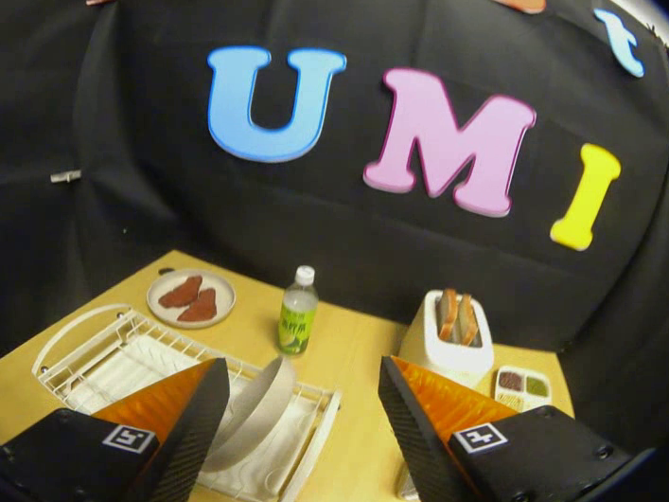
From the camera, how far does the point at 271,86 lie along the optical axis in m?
0.598

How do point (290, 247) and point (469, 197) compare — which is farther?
point (290, 247)

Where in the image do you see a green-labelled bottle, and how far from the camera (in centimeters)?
(296,313), 48.1 centimeters

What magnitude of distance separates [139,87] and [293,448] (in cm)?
101.1

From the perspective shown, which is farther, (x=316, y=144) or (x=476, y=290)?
(x=476, y=290)

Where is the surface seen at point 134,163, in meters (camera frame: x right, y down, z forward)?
(-0.586, -0.294, 0.745)

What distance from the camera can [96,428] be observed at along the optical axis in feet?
0.195

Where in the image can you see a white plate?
(257, 412)

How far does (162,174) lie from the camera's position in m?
0.747

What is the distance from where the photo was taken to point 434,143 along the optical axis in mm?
611

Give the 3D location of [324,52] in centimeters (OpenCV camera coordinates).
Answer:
(-1.3, -49.4, 54.5)

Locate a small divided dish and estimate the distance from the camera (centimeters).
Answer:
(522, 386), 48.8 centimeters

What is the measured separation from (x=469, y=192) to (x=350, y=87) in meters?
0.374

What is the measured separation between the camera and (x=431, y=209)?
678 millimetres

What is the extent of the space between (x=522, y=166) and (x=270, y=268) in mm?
702

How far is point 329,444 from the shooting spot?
0.372 meters

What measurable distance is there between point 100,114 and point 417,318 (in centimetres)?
104.3

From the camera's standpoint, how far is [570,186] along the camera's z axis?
591mm

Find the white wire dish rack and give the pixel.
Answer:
(123, 350)

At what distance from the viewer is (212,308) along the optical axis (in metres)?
0.596
